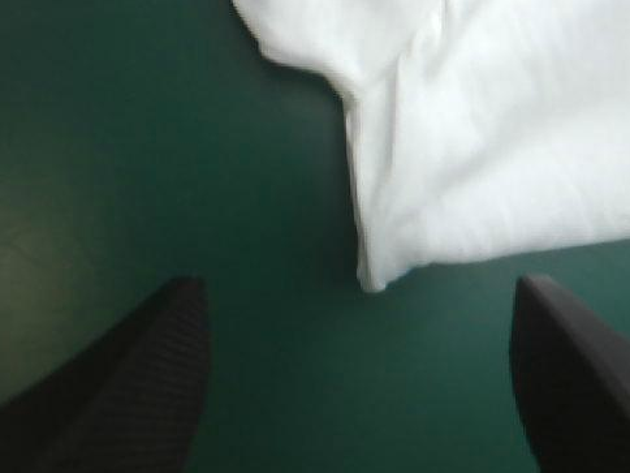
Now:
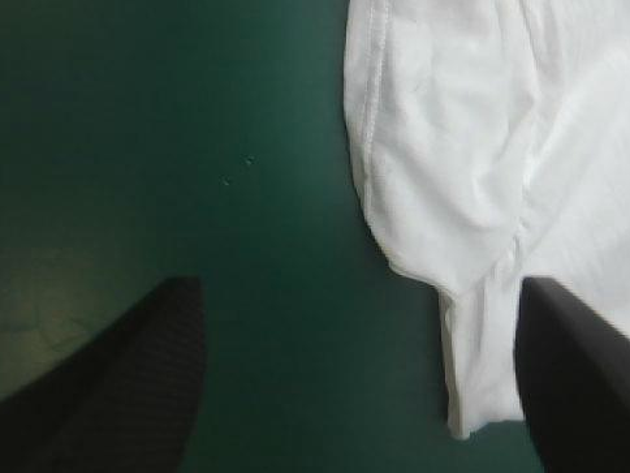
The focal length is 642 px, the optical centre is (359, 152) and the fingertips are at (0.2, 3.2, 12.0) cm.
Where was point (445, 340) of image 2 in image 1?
[349, 155]
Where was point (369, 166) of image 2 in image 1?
out of view
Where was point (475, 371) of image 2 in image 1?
[387, 194]
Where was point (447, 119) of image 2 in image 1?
out of view
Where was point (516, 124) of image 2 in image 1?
out of view
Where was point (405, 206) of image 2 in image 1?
out of view
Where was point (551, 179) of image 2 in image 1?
out of view
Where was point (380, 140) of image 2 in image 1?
out of view
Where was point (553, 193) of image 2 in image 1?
out of view
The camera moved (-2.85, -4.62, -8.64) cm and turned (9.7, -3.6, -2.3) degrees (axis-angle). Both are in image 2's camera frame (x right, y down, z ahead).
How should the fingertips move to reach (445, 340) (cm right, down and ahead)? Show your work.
Match in image 1: (349, 155)
Lens distortion: small
Without the rotation = (349, 155) rotated by (-9.7, 3.6, 2.3) degrees = (387, 265)
Shift in y = 265 - 340 = -75 px
Pixels from centre = 265 - 152 = 113 px
Depth = (focal length * move down - pixels from centre * move ahead) / shift = (642 * (-4.62) - 113 * (-8.64)) / (-75) = (-2966.04 - (-976.32)) / (-75) = -1989.72 / (-75) = 26.5 cm
Right of the camera = (x - centre x) * depth / focal length = (445 - 359) * 26.5 / 642 = 3.5 cm
Down from the camera = (y - centre y) * depth / focal length = (340 - 152) * 26.5 / 642 = 7.8 cm
From the fingertips = (right, down, depth) - fingertips = (3.5, 7.8, 26.5) - (0.2, 3.2, 12.0) = (3.3, 4.6, 14.5) cm
Would the fingertips close on that exact spot? no
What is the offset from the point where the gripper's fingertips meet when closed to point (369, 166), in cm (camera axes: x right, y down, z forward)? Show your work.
Match in image 1: out of view, so can't triangulate
Depth by eye: about 27.2 cm
Right of the camera = (x - centre x) * depth / focal length = (369 - 359) * 27.2 / 642 = 0.4 cm
Down from the camera = (y - centre y) * depth / focal length = (166 - 152) * 27.2 / 642 = 0.6 cm
From the fingertips = (right, down, depth) - fingertips = (0.4, 0.6, 27.2) - (0.2, 3.2, 12.0) = (0.2, -2.6, 15.2) cm
Would the fingertips close on that exact spot? no
